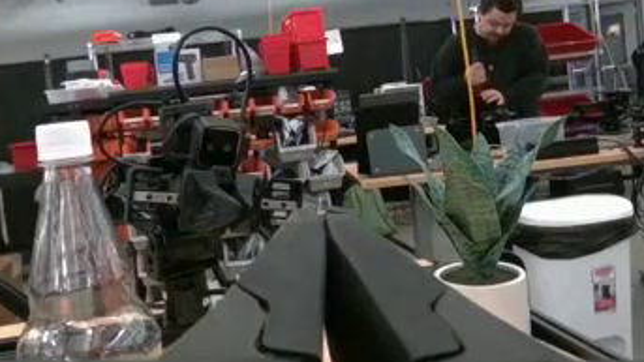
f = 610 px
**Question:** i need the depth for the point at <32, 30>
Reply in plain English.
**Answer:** From the lens, the point at <32, 30> is about 4.57 metres away.

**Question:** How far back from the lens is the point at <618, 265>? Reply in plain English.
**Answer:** The point at <618, 265> appears at a camera distance of 2.29 metres.

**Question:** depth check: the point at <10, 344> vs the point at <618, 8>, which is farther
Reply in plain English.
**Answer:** Of the two, the point at <10, 344> and the point at <618, 8>, the farther is the point at <618, 8>.

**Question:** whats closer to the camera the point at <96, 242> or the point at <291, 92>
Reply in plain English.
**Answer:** Depth-wise, of the point at <96, 242> and the point at <291, 92>, the nearer is the point at <96, 242>.

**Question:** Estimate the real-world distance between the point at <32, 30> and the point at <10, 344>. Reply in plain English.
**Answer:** The point at <32, 30> and the point at <10, 344> are 4.49 metres apart.

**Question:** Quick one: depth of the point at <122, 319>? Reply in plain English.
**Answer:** The range from the camera to the point at <122, 319> is 0.34 metres.

